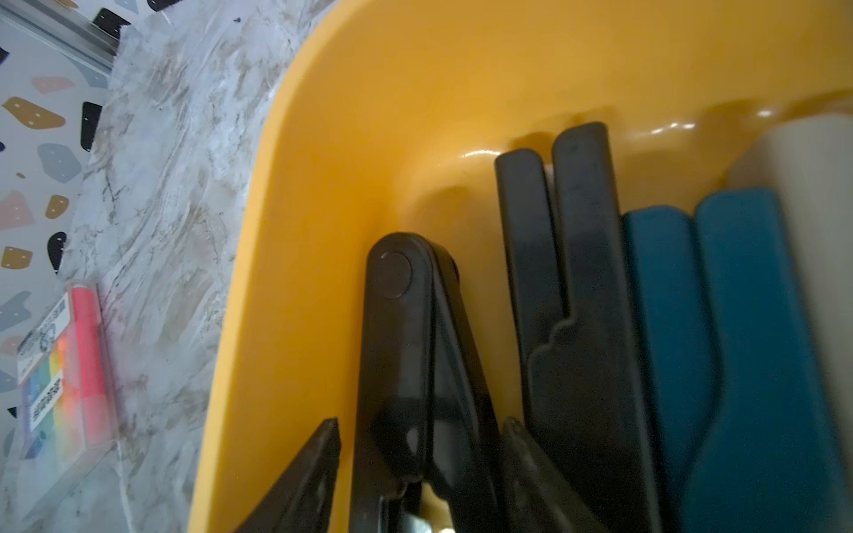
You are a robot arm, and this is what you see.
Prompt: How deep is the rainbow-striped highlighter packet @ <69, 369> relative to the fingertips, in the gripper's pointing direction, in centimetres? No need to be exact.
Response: 10 cm

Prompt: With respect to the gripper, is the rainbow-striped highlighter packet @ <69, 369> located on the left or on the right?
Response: left

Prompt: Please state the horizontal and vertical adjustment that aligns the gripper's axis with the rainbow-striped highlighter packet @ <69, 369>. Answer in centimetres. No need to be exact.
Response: left: 26 cm and down: 8 cm

